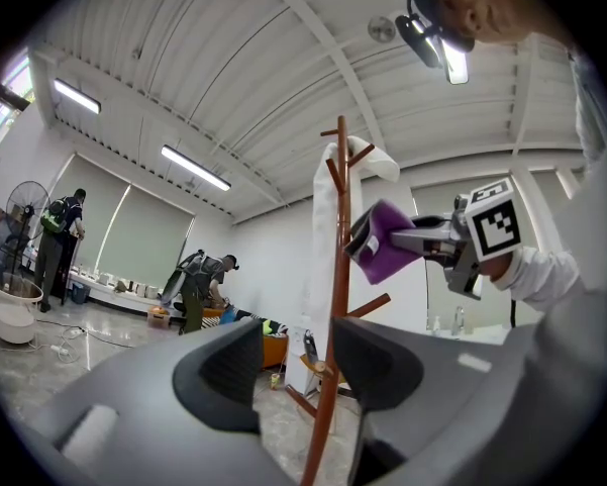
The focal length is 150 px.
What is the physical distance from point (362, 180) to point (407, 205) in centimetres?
76.5

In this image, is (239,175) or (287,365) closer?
(287,365)

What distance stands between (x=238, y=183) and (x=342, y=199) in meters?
2.77

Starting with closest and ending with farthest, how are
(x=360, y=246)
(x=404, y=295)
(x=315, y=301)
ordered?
(x=360, y=246) < (x=315, y=301) < (x=404, y=295)

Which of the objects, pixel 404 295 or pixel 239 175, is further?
pixel 239 175

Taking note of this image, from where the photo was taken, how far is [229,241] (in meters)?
3.71

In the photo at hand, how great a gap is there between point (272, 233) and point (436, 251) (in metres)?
2.75

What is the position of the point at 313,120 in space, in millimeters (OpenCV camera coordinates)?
(121, -1380, 1455)

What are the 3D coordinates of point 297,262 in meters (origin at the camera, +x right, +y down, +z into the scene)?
(-0.089, 0.286, 2.250)

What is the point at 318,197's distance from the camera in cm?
41.3

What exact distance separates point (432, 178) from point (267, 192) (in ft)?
8.06

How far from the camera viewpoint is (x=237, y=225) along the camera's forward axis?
12.094ft

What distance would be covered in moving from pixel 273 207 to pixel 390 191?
2.00 meters

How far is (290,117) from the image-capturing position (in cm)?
143.9

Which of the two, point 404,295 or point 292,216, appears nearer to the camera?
point 404,295

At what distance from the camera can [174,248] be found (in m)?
2.76

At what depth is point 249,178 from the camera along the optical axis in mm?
2229

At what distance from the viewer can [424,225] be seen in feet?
0.73

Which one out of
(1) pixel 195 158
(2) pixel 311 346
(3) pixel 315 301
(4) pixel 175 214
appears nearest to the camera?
(3) pixel 315 301

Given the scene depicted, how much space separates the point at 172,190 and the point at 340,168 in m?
3.88

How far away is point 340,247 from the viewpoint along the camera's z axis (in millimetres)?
316

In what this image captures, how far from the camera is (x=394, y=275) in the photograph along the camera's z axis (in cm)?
148.8

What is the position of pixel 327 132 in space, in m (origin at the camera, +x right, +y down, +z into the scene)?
(0.096, -0.429, 0.517)
